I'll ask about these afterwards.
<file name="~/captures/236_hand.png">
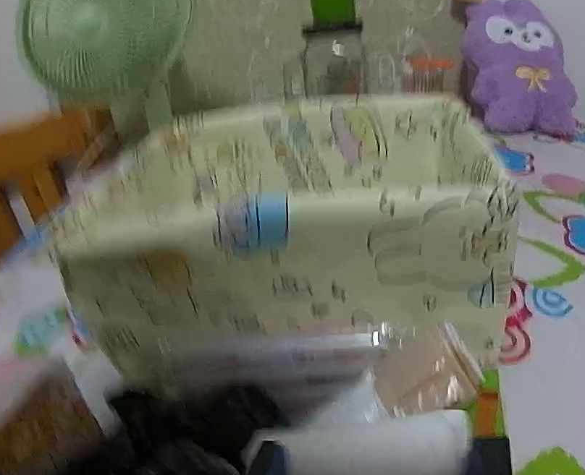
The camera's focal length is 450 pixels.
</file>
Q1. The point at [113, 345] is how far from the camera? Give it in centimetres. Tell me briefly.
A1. 20.6 centimetres.

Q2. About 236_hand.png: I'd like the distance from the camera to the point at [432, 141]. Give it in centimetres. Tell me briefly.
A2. It's roughly 27.7 centimetres from the lens.

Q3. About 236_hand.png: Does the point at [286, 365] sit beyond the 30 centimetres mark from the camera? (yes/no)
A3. no

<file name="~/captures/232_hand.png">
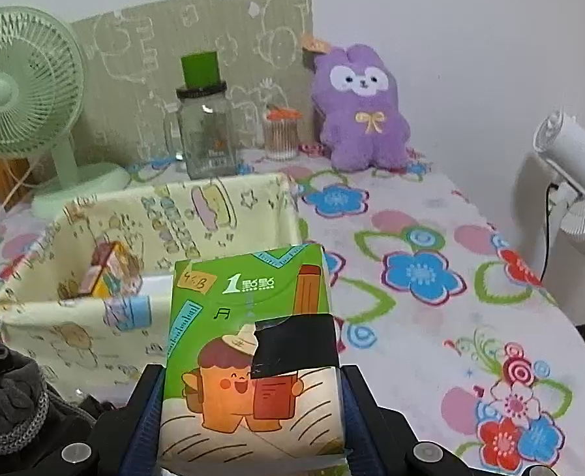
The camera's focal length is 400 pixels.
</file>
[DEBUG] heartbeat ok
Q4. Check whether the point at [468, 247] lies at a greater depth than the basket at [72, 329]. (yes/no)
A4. yes

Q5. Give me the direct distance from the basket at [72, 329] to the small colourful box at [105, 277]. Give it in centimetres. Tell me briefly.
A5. 9.6 centimetres

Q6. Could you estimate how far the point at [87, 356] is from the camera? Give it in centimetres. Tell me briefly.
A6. 21.2 centimetres from the camera.

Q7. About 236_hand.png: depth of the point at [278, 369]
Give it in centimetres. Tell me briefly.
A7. Around 17.0 centimetres.

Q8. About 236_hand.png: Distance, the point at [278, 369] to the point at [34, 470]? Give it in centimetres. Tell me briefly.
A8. I'd say 10.1 centimetres.

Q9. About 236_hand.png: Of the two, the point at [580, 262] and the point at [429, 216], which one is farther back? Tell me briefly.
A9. The point at [580, 262] lies farther out.

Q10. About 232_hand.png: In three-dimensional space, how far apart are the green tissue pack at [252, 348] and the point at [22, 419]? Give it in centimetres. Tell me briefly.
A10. roughly 7.4 centimetres

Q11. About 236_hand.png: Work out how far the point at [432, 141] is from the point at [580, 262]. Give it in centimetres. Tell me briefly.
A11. The distance is about 12.7 centimetres.

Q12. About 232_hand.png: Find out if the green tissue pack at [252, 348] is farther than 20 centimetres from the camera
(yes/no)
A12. no

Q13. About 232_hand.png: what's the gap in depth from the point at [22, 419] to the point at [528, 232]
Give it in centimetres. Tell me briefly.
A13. 77.1 centimetres farther.

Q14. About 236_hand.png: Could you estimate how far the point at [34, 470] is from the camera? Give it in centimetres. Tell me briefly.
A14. Looks like 11.5 centimetres.

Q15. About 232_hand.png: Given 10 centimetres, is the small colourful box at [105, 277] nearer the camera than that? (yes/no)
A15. no

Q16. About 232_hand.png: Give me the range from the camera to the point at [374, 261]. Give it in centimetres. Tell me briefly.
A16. Roughly 38.3 centimetres from the viewpoint.

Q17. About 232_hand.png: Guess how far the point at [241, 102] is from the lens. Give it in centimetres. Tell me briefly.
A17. Depth: 66.1 centimetres.

